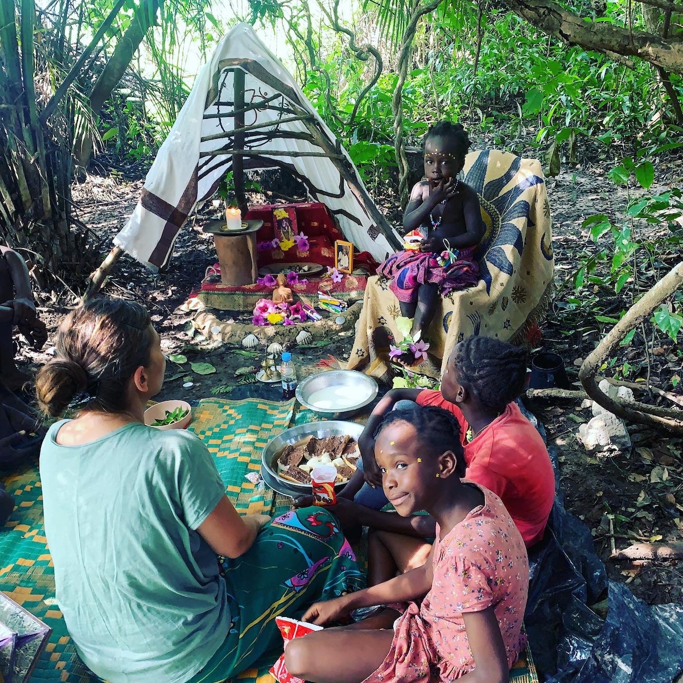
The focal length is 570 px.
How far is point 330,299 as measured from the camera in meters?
4.83

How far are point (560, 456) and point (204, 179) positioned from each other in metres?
4.28

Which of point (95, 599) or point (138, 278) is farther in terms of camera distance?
point (138, 278)

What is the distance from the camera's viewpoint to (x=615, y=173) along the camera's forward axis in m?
2.88

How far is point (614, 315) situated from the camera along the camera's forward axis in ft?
13.7

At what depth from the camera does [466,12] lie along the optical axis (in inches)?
159

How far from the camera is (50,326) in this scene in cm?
468

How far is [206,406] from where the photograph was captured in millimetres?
3586

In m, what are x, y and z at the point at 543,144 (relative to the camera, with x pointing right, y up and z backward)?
(2.50, 2.44, -7.07)

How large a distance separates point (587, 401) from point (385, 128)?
4491mm

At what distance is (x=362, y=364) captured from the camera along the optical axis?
4.01 meters

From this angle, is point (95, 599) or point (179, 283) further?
point (179, 283)

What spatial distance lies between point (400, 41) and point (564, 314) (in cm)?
257

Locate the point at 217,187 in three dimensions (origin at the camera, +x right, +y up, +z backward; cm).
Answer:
(-128, 158, -586)

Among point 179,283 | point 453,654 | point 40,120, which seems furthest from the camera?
point 179,283

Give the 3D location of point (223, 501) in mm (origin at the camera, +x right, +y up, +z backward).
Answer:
(-333, -452, -1616)

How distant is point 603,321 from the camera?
4047mm

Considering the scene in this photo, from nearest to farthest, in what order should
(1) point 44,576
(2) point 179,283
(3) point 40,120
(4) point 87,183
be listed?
1. (1) point 44,576
2. (3) point 40,120
3. (2) point 179,283
4. (4) point 87,183

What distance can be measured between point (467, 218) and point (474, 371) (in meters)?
1.91

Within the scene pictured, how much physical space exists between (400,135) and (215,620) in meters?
3.87

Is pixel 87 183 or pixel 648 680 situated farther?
pixel 87 183

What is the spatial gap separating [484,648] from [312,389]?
2.23m

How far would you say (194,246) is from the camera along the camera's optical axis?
645 centimetres
